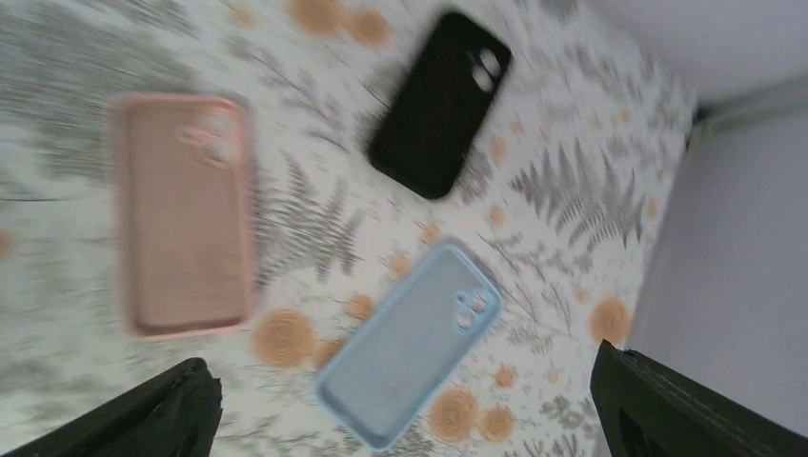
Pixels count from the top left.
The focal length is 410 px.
The phone at (430, 124) — how wide is it in reality?
=> Close to 7.1 centimetres.
If I'm looking through this camera, how far away is the phone at (430, 124)?
=> About 32.3 centimetres.
